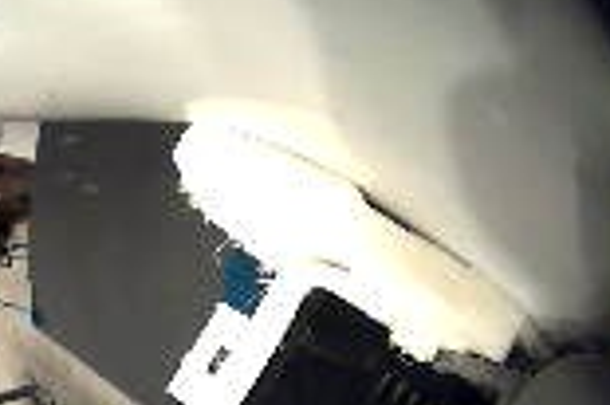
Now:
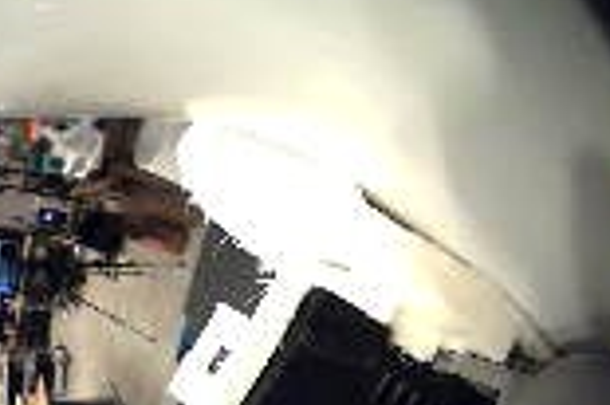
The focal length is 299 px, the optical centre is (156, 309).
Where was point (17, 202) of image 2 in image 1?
out of view
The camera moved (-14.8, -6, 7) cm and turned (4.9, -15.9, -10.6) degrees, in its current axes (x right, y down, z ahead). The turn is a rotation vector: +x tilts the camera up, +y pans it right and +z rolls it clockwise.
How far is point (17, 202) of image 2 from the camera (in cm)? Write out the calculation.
Same point in image 1: out of view, so can't triangulate
Depth by eye ≈ 537.0 cm
